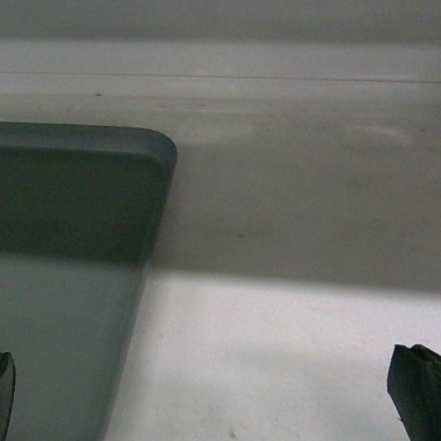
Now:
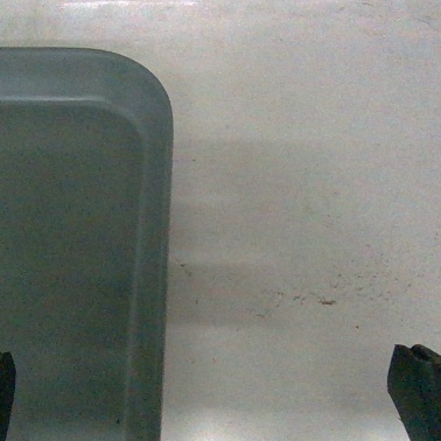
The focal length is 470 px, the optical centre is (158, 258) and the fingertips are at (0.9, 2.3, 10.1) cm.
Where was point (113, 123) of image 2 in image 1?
[152, 161]
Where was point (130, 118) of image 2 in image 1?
[158, 159]
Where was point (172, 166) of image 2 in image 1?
[172, 179]
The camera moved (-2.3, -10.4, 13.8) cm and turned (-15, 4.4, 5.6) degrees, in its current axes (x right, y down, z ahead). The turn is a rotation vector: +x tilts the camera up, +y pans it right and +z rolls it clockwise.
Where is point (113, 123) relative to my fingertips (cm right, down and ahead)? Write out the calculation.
Match in image 1: (152, 161)
Lens distortion: small
Corrected for the turn = (152, 161) rotated by (15, -4.4, -5.6) degrees = (96, 24)
Parallax in y = 24 - 123 = -99 px
Pixels from centre = 24 - 258 = -234 px
Depth = (focal length × move down - pixels from centre × move ahead) / parallax = (470 × (-10.4) - (-234) × 13.8) / (-99) = (-4888 - (-3229.2)) / (-99) = -1658.8 / (-99) = 16.8 cm
Right of the camera = (x - centre x) × depth / focal length = (113 - 158) × 16.8 / 470 = -1.6 cm
Down from the camera = (y - centre y) × depth / focal length = (123 - 258) × 16.8 / 470 = -4.8 cm
Offset = (right, down, depth) - fingertips = (-1.6, -4.8, 16.8) - (0.9, 2.3, 10.1) = (-2.5, -7.1, 6.7) cm
Would closing now pinch that exact spot? no
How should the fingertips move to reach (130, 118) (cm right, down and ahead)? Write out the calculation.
Match in image 1: (158, 159)
Lens distortion: small
Corrected for the turn = (158, 159) rotated by (15, -4.4, -5.6) degrees = (103, 21)
Parallax in y = 21 - 118 = -97 px
Pixels from centre = 21 - 258 = -237 px
Depth = (focal length × move down - pixels from centre × move ahead) / parallax = (470 × (-10.4) - (-237) × 13.8) / (-97) = (-4888 - (-3270.6)) / (-97) = -1617.4 / (-97) = 16.7 cm
Right of the camera = (x - centre x) × depth / focal length = (130 - 158) × 16.7 / 470 = -1.0 cm
Down from the camera = (y - centre y) × depth / focal length = (118 - 258) × 16.7 / 470 = -5.0 cm
Offset = (right, down, depth) - fingertips = (-1.0, -5.0, 16.7) - (0.9, 2.3, 10.1) = (-1.9, -7.3, 6.6) cm
Would closing now pinch that exact spot? no
